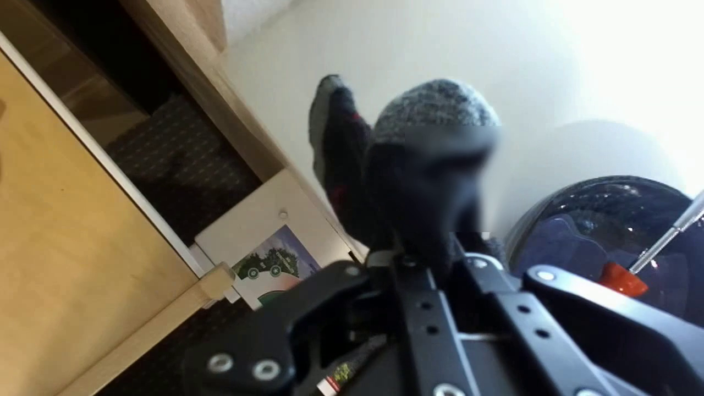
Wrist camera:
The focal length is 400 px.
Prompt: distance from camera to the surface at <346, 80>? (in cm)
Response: Maybe 30.0 cm.

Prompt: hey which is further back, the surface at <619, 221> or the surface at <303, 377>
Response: Looks like the surface at <619, 221>.

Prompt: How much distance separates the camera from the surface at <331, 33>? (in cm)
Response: It's about 30.0 cm away.

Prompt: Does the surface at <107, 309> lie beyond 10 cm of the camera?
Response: Yes

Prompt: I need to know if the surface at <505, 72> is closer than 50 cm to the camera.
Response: Yes

